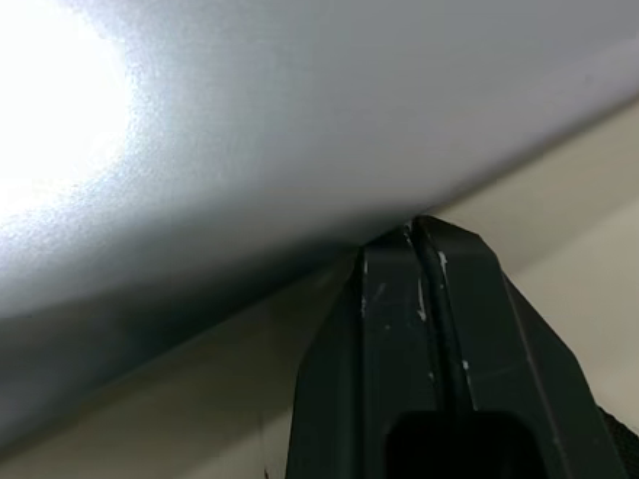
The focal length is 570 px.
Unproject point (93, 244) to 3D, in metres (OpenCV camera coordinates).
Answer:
(-0.028, 0.001, 0.072)

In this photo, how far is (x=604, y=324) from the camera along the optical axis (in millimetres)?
101

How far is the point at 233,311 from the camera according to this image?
0.084m

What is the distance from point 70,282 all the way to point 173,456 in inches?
1.27

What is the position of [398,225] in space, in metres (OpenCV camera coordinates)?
(0.012, -0.002, 0.088)

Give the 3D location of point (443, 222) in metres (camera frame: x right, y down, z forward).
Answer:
(0.018, -0.003, 0.084)

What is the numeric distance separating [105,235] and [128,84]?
1.9 cm

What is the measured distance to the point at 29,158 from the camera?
0.069 metres

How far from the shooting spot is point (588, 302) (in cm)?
10.2

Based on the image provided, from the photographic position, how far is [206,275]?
0.077 m

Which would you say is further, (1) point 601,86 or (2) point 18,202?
(1) point 601,86

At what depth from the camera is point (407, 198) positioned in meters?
0.087

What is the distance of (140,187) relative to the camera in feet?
0.237

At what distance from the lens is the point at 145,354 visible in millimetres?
83

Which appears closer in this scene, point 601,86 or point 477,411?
point 477,411

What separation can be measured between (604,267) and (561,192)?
16 millimetres

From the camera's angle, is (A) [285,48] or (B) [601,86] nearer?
(A) [285,48]

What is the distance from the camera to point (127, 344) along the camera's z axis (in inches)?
3.16

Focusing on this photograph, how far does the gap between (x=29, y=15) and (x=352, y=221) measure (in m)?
0.048

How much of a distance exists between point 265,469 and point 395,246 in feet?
0.134

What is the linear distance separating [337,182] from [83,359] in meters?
0.042
